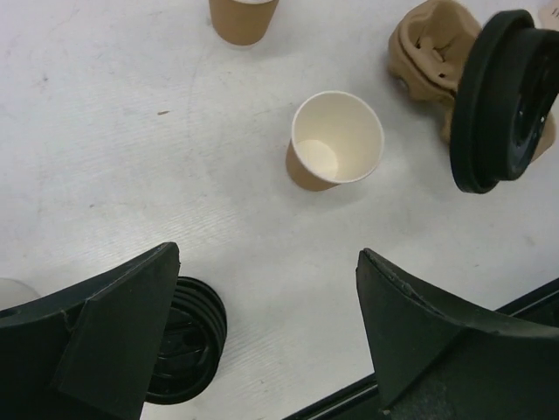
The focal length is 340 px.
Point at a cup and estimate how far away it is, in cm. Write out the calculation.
Position in the image: (241, 21)
Endpoints: (212, 22), (269, 22)
Apparent span = 269 - 212 = 57 px
True span: about 6.3 cm
Depth = focal length * true span / apparent span = 340 * 6.3 / 57 = 37.6 cm
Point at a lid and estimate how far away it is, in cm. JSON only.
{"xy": [193, 341], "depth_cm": 27.7}
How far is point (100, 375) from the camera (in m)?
0.086
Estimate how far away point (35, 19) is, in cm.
36.3
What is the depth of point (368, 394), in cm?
36.3
